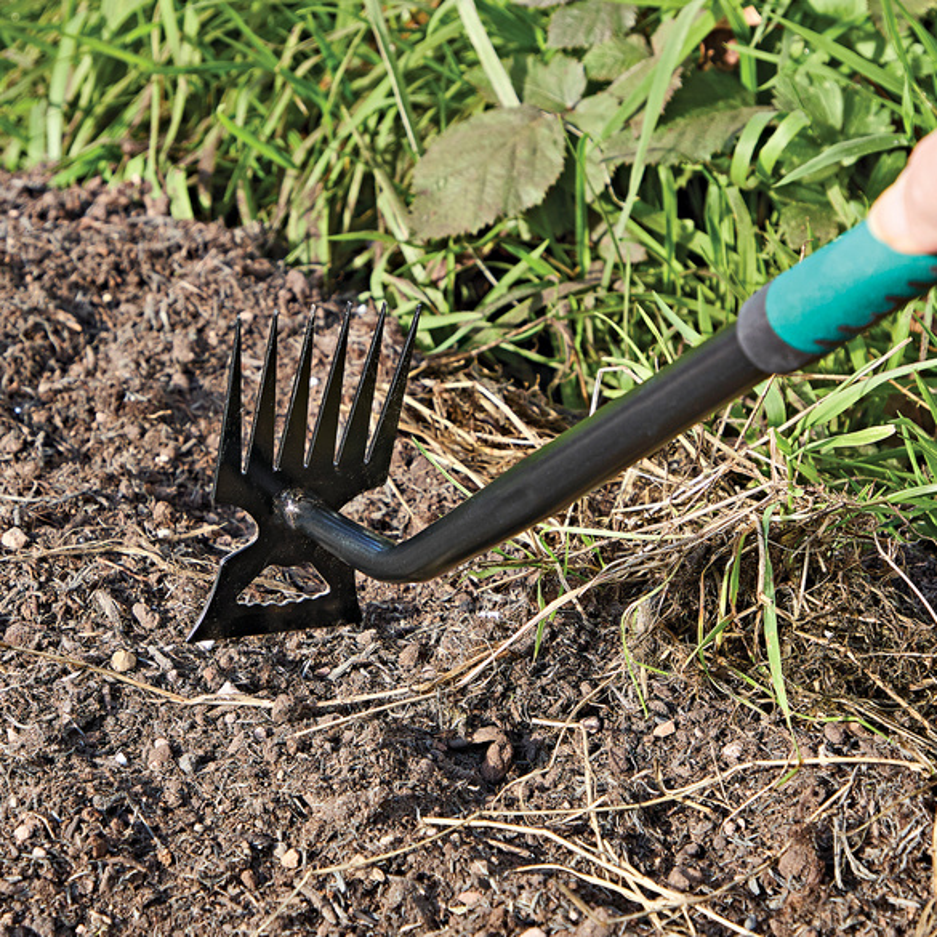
From the lens, the fork tine @ 229,433 is about 66.4 centimeters away.
The longest measurement of the fork tine @ 229,433 is around 7.9 centimeters.
The estimated length of the broad green leaf @ 684,136 is 8.7 centimeters.
By my estimate, the serrated leaf @ 486,170 is 86.1 centimeters from the camera.
The true width of the serrated leaf @ 486,170 is 5.9 centimeters.
The longest measurement of the serrated leaf @ 486,170 is around 9.7 centimeters.
The black tool shaft has a width of 2.2 centimeters.
